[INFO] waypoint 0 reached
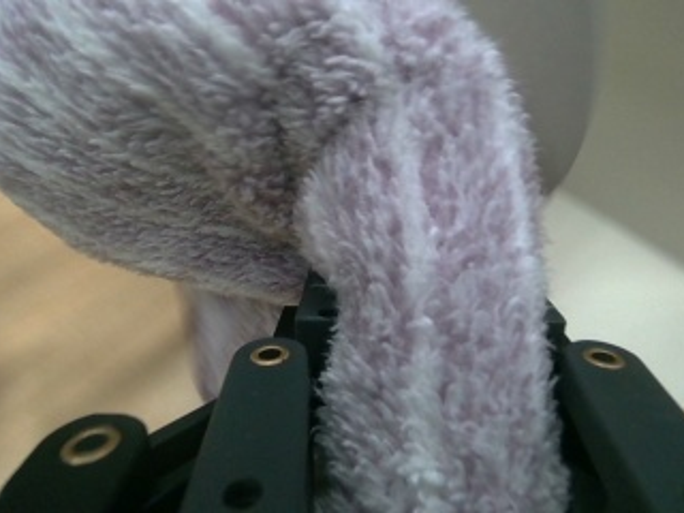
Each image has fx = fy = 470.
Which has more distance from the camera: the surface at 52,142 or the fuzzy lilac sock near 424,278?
the surface at 52,142
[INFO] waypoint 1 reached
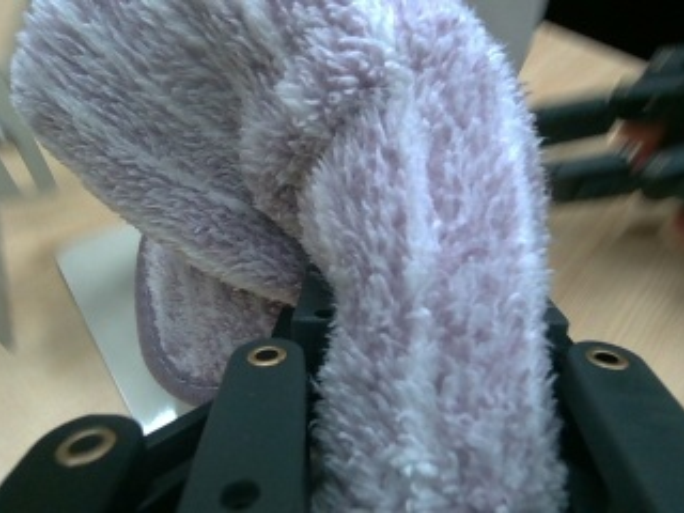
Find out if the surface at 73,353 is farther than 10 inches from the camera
no
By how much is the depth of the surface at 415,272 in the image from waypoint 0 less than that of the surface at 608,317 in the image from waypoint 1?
5.6 inches
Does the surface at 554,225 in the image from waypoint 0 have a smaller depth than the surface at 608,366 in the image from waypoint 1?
no
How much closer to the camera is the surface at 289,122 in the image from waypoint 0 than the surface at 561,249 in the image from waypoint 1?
6.2 inches
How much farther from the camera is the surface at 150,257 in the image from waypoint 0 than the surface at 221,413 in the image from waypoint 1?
1.8 inches
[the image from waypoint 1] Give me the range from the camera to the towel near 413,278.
2.7 inches
